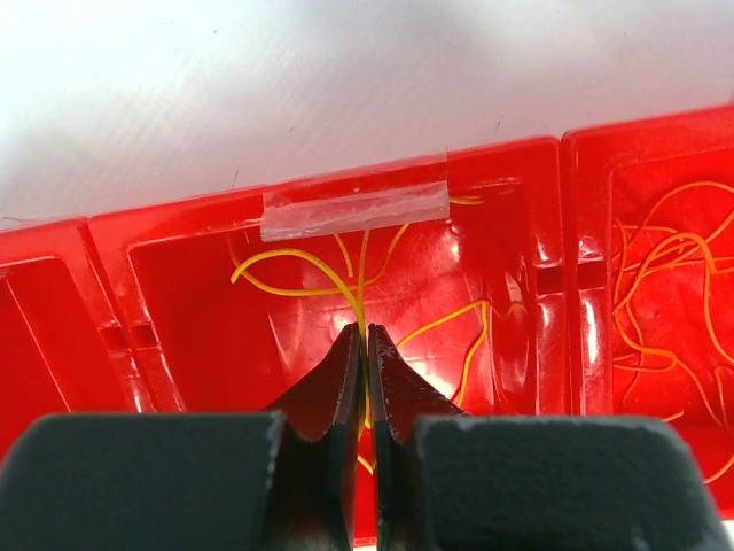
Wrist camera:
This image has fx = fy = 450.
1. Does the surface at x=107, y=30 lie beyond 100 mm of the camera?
yes
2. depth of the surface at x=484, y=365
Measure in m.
0.203 m from the camera.
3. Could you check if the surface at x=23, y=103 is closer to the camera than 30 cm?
yes
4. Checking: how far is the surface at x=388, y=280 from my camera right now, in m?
About 0.193 m.
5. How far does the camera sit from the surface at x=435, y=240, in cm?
The depth is 18.5 cm.
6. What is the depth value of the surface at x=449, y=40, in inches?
Close to 6.4 in.
